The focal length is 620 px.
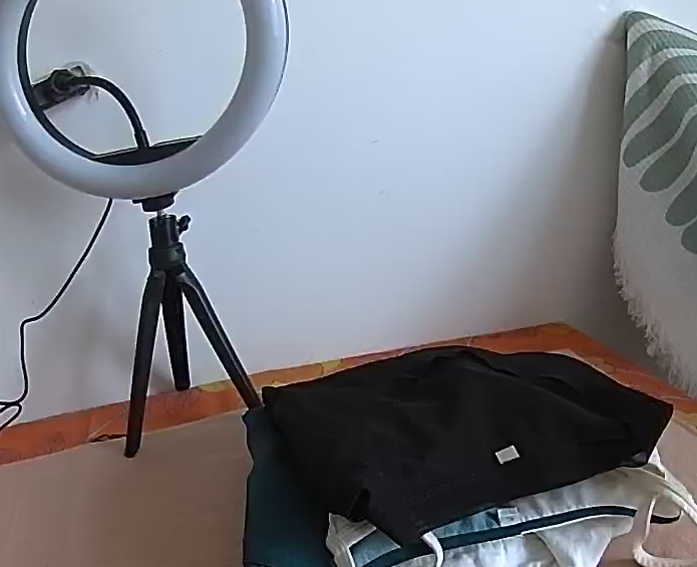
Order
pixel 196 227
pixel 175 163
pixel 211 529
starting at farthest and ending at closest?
pixel 196 227 > pixel 175 163 > pixel 211 529

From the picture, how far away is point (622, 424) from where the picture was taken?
37.1 cm

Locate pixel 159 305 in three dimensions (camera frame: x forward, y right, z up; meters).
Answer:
(0.521, -0.163, -0.015)

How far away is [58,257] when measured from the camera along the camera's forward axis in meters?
0.573

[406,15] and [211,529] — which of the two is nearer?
[211,529]

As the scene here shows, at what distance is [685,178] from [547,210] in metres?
0.175

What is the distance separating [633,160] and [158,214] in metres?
0.526

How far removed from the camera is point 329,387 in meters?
0.447

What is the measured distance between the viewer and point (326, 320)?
68.2 centimetres

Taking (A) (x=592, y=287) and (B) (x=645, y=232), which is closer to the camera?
(B) (x=645, y=232)

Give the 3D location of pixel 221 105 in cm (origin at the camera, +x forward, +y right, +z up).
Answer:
(58.2, -12.3, 17.7)

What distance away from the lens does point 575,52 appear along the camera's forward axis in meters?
0.679

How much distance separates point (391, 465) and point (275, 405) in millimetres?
123

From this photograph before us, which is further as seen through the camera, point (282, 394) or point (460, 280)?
point (460, 280)

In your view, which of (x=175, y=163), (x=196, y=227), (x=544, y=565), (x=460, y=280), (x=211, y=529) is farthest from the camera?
(x=460, y=280)

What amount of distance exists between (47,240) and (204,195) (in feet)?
0.534

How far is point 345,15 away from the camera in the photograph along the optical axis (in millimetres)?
599

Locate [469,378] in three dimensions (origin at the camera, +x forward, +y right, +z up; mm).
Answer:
(418, 84, -65)

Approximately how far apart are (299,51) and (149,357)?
1.081 feet

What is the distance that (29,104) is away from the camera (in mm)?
466

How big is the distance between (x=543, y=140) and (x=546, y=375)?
0.370 meters

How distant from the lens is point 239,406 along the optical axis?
0.595 meters

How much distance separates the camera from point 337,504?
1.047ft
